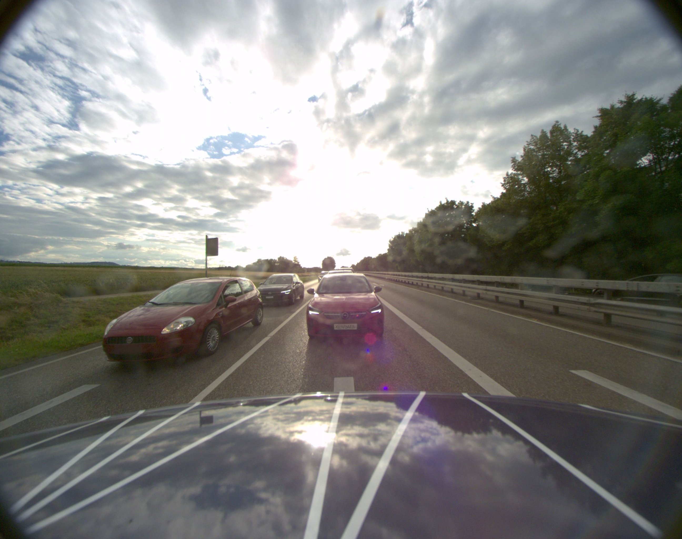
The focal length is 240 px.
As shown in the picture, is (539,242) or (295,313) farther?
(539,242)

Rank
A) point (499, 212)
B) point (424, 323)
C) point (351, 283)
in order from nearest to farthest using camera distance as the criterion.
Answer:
point (351, 283) → point (424, 323) → point (499, 212)

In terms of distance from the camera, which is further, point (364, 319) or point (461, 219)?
point (461, 219)

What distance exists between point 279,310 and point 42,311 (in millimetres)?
8082

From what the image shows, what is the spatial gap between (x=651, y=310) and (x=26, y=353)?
45.4ft

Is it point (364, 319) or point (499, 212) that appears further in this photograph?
point (499, 212)

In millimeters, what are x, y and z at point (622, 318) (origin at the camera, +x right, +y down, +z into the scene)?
(5738, 955, 4906)

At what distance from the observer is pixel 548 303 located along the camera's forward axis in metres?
6.70

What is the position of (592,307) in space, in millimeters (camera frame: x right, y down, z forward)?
(5655, 797, 5412)

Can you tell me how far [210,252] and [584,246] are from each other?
80.9ft

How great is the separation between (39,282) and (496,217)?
3405 cm

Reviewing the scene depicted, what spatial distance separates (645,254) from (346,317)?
749 inches

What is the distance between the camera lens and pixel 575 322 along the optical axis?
6635 mm

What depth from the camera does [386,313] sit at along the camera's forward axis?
8915 millimetres

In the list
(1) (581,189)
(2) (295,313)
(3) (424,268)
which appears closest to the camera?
(2) (295,313)

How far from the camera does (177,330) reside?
13.5 ft

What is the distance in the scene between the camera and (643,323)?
4.53 metres

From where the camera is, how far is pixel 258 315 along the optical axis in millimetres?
7022

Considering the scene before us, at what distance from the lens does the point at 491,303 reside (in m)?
10.3

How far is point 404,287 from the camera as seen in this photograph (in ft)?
67.2

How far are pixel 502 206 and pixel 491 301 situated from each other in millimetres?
15300

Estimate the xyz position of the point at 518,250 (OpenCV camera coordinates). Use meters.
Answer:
(17.46, -2.15, 23.75)

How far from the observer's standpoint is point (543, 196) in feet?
65.2
